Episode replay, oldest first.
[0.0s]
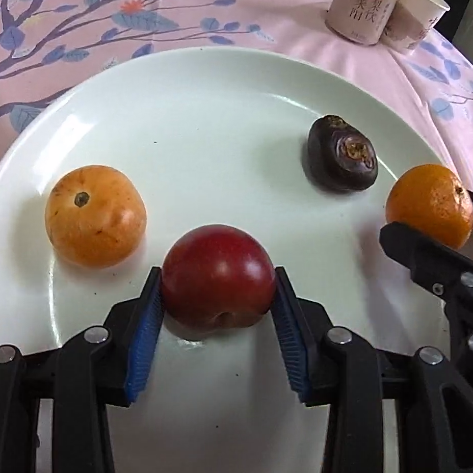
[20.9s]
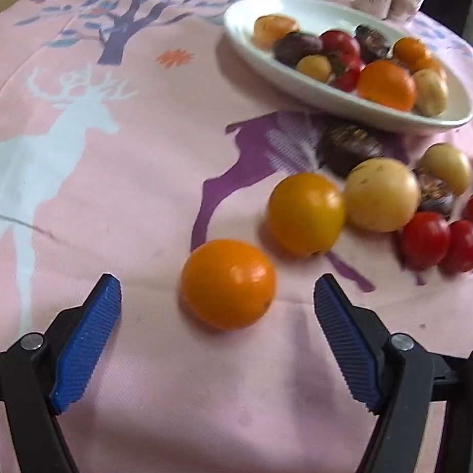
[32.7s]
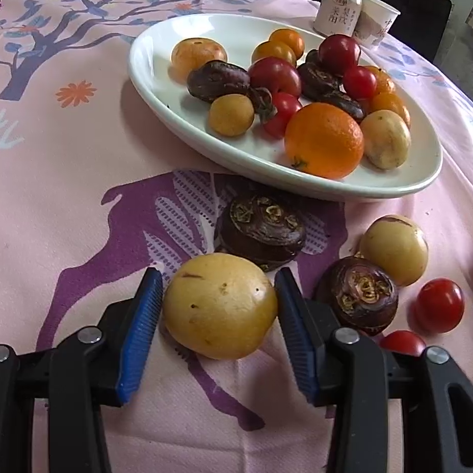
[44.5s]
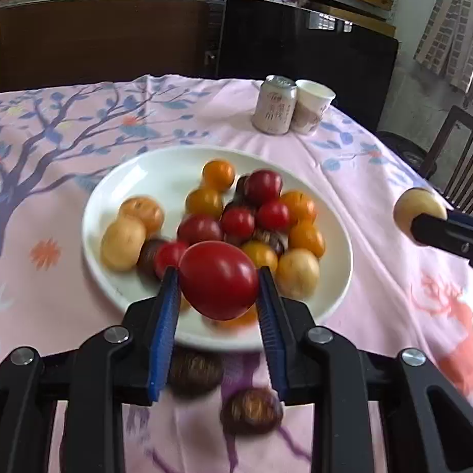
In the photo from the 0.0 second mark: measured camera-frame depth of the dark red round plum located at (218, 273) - 9.9 centimetres
